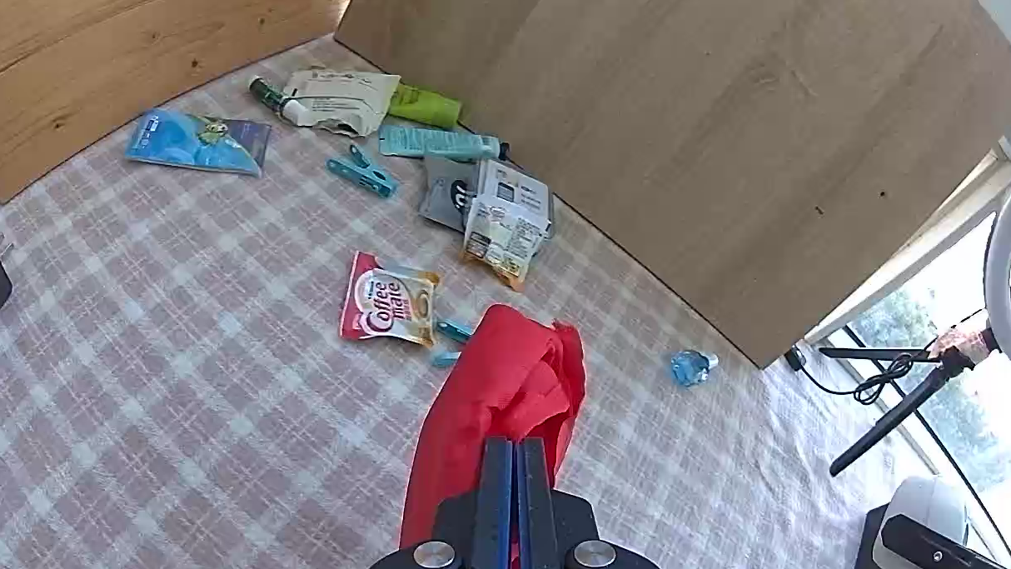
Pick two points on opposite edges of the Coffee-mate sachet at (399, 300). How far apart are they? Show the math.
Real size: about 5.6 cm
Endpoints: (346, 294), (435, 304)
Size in pixels = sqrt((435 - 346)^2 + (304 - 294)^2) = 90 px
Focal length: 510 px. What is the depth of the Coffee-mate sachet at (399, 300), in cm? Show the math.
Distance = focal length * real size / size in pixels = 510 * 5.6 / 90 = 31.7 cm
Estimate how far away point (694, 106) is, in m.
0.369
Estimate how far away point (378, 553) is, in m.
0.236
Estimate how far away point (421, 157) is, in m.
0.397
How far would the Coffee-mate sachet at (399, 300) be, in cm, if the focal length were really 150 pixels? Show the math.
Distance = focal length * real size / size in pixels = 150 * 5.6 / 90 = 9.3 cm
